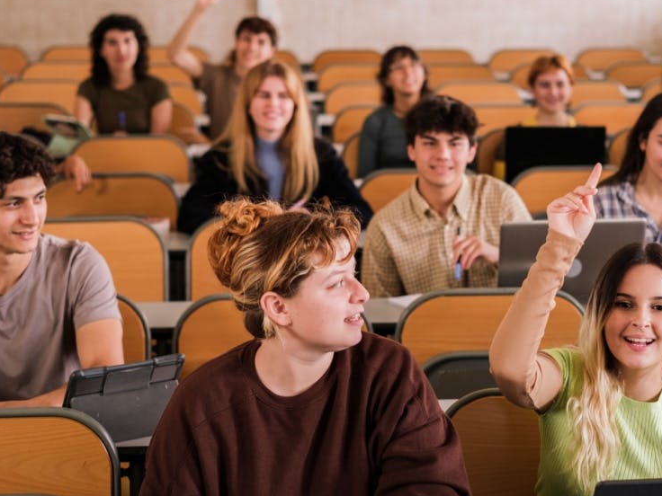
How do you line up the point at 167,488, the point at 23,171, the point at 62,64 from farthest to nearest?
the point at 62,64
the point at 23,171
the point at 167,488

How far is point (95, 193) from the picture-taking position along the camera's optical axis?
5.03m

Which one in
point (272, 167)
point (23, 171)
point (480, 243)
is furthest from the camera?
point (272, 167)

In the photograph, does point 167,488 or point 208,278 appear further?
point 208,278

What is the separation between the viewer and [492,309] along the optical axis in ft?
11.1

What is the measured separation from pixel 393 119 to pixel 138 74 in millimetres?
1421

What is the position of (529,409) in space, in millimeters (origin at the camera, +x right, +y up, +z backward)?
(401, -326, -2606)

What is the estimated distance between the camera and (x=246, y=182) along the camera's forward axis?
4.79 m

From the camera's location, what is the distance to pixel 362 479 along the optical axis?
87.0 inches

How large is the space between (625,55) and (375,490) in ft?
27.0

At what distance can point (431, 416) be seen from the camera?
223 cm

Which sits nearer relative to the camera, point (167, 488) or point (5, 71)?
point (167, 488)

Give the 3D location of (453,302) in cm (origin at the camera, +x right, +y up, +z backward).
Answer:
(32, -14, -337)

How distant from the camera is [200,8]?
21.7 feet

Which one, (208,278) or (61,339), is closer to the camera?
(61,339)

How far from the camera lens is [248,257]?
224 centimetres

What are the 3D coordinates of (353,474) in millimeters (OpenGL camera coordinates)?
(39, -386, -2209)

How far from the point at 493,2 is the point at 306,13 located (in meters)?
1.58

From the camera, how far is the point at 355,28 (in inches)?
434

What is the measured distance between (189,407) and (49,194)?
2.98m

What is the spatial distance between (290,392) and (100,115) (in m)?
4.51

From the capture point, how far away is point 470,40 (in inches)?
433

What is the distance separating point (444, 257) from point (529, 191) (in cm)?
113
